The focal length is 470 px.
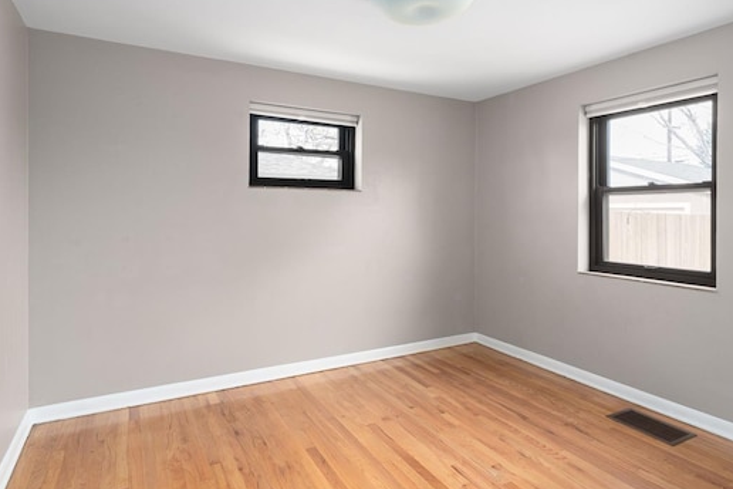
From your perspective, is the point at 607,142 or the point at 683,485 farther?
the point at 607,142

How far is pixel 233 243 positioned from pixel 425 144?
2.03 metres

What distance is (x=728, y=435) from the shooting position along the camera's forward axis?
2678 millimetres

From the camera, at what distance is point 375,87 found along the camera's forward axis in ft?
13.9

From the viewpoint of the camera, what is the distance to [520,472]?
2.37 m

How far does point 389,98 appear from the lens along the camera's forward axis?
4.30m

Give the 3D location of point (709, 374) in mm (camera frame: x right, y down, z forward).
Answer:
(2142, 811, 2794)

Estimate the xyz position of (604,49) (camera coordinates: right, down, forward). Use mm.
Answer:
(1659, -1359, 3186)

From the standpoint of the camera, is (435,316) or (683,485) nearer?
(683,485)

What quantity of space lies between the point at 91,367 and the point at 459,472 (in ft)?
8.22

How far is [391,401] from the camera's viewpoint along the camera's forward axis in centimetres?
335

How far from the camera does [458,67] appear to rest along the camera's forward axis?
3.67 meters

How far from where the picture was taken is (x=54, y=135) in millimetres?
3130

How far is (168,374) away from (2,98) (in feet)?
6.51

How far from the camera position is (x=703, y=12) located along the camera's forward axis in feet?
8.39

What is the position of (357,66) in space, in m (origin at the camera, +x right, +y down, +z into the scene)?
(-0.06, -1.39, 3.69)

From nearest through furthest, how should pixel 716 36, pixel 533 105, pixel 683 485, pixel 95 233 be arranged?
pixel 683 485 < pixel 716 36 < pixel 95 233 < pixel 533 105

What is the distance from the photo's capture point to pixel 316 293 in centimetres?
401

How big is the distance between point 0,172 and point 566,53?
11.5 feet

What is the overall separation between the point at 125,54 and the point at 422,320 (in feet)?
10.6

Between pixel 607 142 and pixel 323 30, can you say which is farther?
pixel 607 142

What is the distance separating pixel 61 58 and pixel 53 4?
0.46 meters

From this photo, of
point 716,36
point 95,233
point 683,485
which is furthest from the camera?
point 95,233
